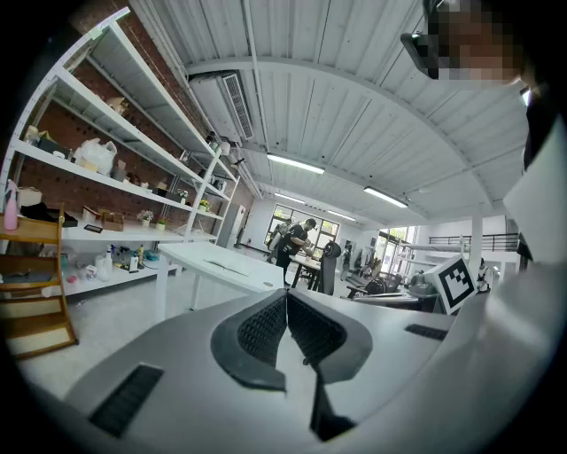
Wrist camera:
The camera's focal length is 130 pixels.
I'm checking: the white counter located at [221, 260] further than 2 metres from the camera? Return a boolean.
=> False
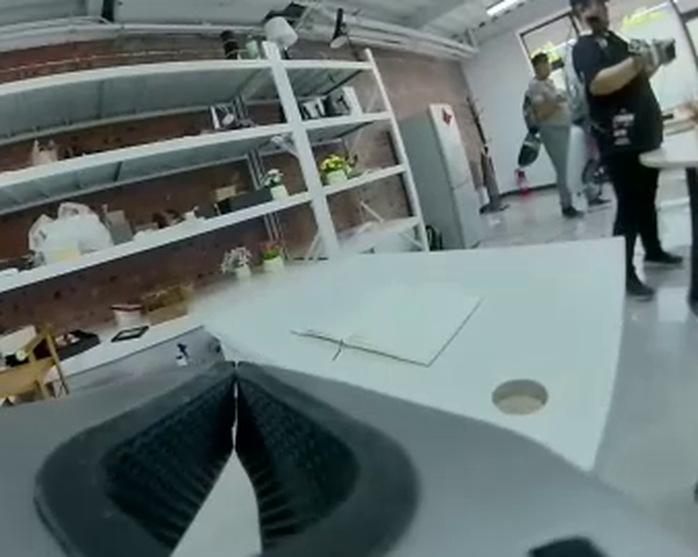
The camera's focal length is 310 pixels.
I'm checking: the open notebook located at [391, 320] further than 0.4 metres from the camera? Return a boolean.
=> True
